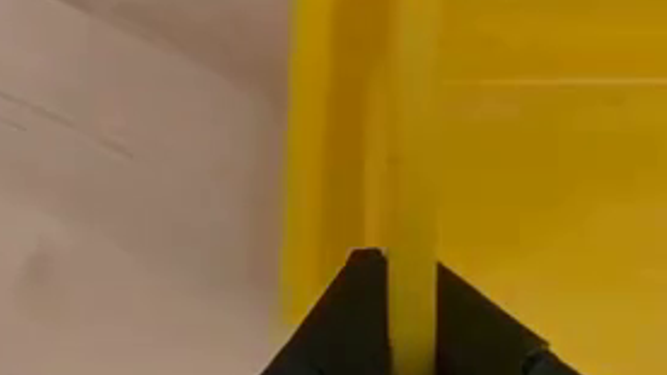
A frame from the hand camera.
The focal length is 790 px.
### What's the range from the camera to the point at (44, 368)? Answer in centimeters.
20.4 cm

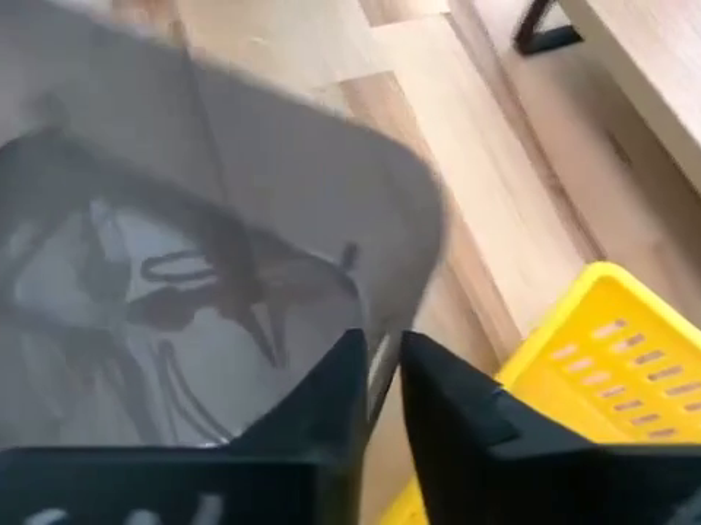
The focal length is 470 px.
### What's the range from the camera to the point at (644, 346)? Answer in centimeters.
14.7 cm

